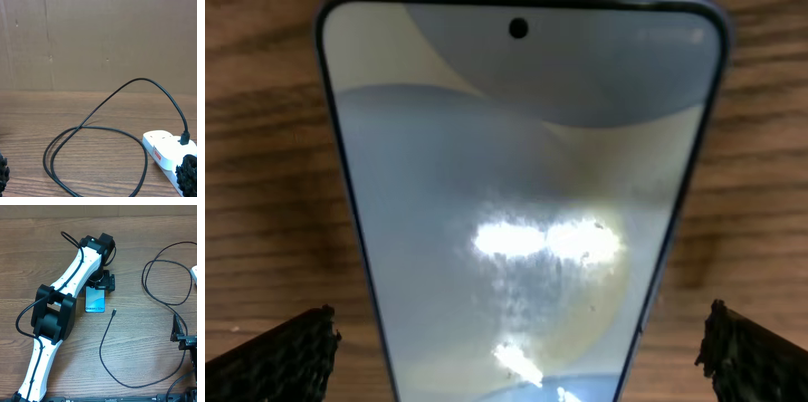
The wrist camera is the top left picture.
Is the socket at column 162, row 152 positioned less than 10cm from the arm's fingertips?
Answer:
No
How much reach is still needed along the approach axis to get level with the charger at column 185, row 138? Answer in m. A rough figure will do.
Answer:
Approx. 0.16m
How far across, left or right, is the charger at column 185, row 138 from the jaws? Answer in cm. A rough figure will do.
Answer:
Right 14cm
